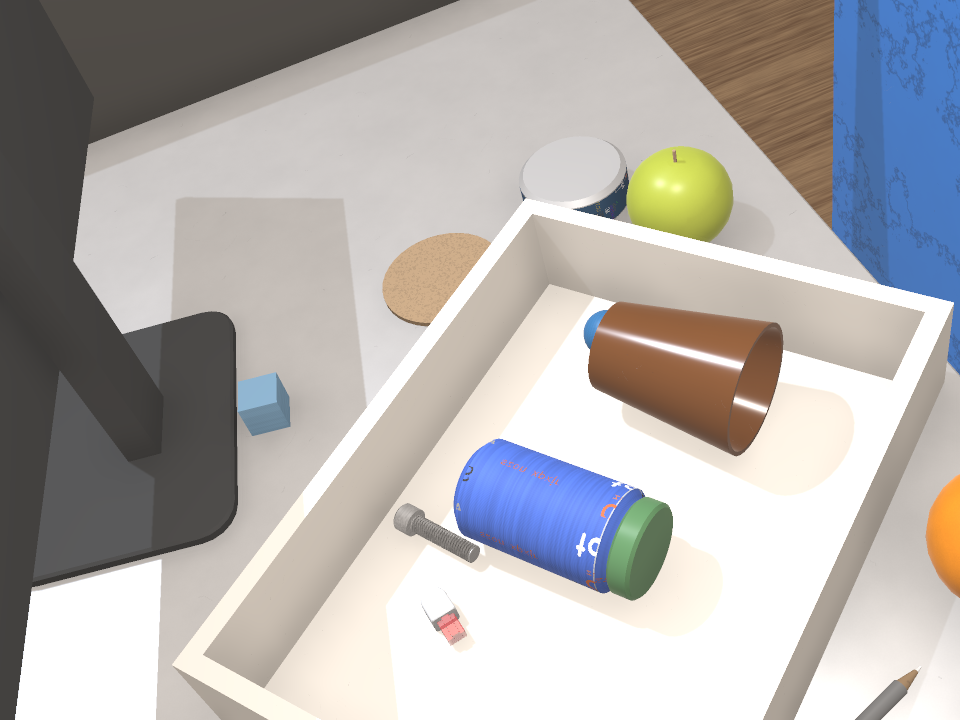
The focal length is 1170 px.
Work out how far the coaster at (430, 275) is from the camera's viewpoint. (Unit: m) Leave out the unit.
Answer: 0.916
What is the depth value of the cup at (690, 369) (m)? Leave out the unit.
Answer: 0.705
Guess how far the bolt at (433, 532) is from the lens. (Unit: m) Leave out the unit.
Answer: 0.743
